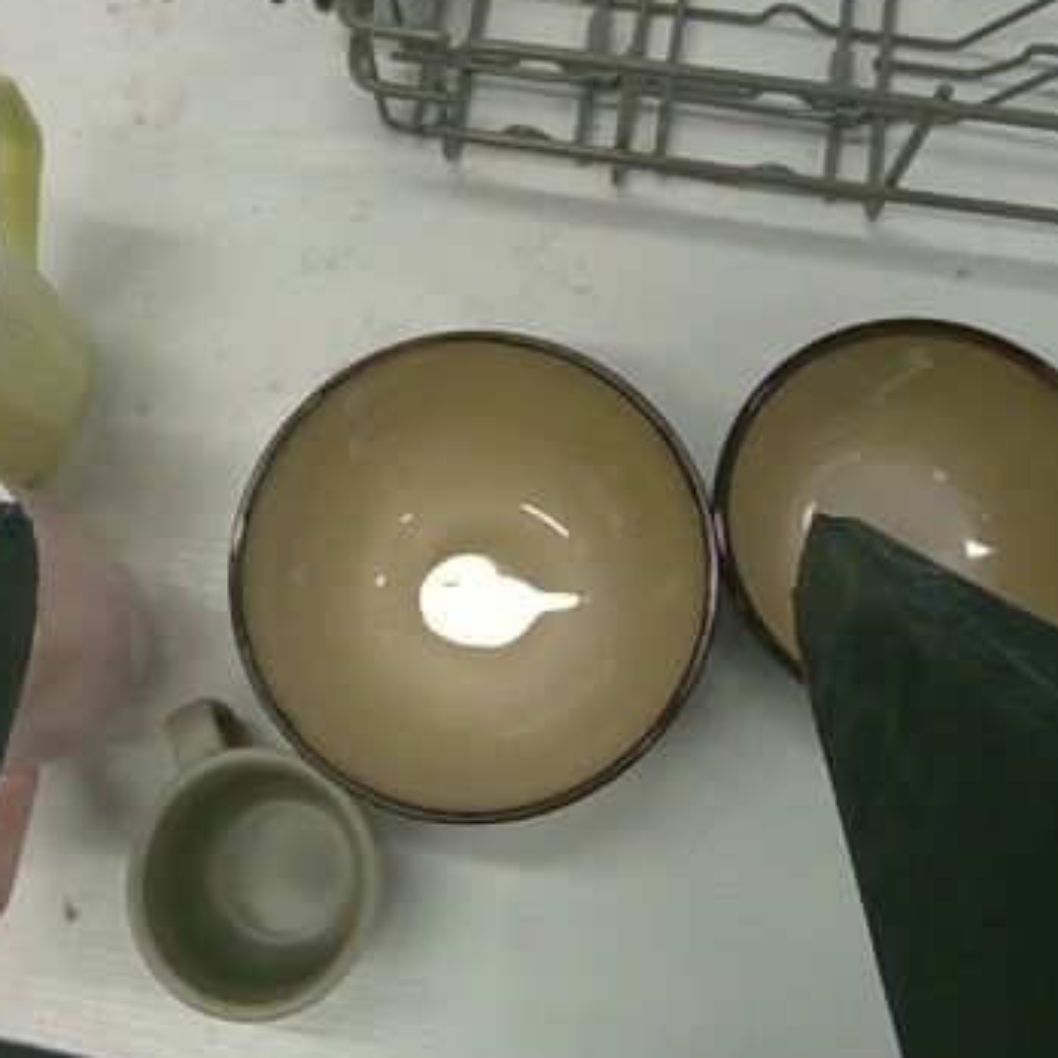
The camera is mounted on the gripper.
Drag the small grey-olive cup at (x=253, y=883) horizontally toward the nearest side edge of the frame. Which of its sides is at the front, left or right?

Left.

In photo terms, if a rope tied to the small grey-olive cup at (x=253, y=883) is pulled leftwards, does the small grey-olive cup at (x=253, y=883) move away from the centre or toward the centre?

Away from the centre.

